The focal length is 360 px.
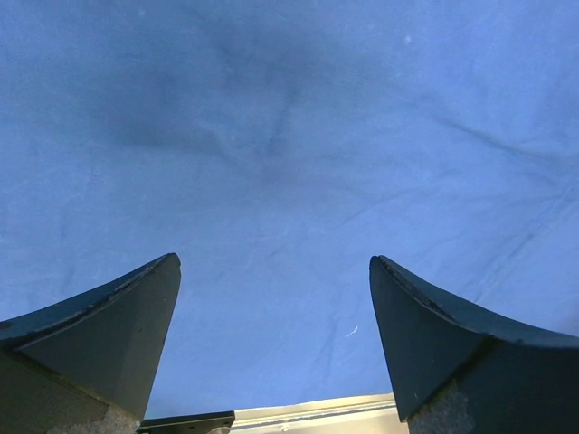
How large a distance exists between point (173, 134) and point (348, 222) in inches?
5.43

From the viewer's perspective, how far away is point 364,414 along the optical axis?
1.771 feet

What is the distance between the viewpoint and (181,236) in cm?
22.9

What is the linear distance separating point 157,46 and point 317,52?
0.252 ft

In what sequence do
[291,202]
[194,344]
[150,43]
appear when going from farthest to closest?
[194,344], [291,202], [150,43]

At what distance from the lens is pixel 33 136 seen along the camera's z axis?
0.168 metres

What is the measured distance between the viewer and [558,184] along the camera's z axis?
0.988 ft

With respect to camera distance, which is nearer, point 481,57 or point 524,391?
point 524,391

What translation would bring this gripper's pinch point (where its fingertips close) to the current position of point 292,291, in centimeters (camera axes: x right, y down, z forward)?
(0.9, 4.2, 14.7)

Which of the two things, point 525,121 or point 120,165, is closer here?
point 120,165

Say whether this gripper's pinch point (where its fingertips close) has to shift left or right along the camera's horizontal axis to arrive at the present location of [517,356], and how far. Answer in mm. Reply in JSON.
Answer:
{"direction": "right", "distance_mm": 41}

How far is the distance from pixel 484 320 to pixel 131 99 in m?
0.170

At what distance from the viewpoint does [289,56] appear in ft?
0.578

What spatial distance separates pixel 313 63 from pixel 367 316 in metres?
0.257

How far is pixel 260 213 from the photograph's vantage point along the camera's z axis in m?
0.235

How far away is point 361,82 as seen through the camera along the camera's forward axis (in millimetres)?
195

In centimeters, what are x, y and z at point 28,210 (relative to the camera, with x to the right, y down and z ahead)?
(-14.0, -0.6, 19.1)

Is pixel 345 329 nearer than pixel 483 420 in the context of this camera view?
No

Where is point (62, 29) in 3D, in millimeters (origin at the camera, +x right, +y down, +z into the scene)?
(-93, -79, 145)

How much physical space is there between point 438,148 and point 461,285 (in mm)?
189

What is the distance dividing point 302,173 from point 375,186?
5.7cm

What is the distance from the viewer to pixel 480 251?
1.103 feet

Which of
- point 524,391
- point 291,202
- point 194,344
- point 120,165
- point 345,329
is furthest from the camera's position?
point 345,329

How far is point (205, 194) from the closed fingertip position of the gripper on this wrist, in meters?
0.086

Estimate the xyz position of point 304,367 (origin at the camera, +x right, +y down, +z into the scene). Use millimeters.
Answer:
(18, 160, 387)

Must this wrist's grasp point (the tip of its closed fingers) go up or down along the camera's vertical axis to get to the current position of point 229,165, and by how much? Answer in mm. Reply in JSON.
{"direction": "up", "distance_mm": 49}

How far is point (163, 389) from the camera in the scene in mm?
340
